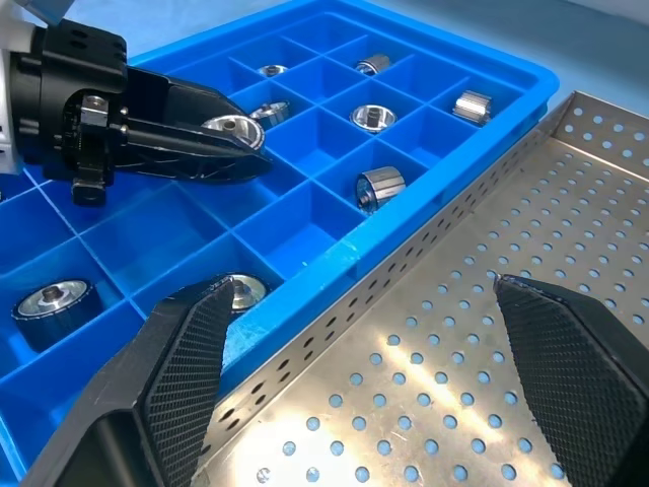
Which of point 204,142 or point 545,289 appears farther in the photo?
point 204,142

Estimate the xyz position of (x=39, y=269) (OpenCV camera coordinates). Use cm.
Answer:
(-13.8, 1.2, 19.4)

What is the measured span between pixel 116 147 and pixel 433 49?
26.4cm

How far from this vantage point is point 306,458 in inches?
7.37

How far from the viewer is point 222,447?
187mm

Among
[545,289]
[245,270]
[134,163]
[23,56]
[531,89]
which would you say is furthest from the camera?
[531,89]

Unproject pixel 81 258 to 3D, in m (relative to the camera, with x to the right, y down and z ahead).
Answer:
(-0.123, 0.007, 0.205)

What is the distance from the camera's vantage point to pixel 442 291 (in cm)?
25.1

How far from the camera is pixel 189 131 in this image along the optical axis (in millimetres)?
188

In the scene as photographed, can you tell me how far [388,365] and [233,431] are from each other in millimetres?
86

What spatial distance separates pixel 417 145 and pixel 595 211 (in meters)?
0.142

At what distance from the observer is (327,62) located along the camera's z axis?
32.8cm

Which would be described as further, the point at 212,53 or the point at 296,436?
the point at 212,53

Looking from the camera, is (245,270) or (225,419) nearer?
(225,419)

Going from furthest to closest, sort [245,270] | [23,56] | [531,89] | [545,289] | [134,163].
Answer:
[531,89]
[245,270]
[134,163]
[23,56]
[545,289]

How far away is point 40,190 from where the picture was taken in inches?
8.57

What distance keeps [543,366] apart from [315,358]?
5.82 inches

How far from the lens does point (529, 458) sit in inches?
7.53

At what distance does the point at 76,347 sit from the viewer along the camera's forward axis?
171mm

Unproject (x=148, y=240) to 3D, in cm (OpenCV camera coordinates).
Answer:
(-10.1, -0.2, 23.4)

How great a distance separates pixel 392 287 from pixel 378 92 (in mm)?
161

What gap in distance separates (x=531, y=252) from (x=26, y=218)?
1.033 feet

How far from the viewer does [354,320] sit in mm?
229
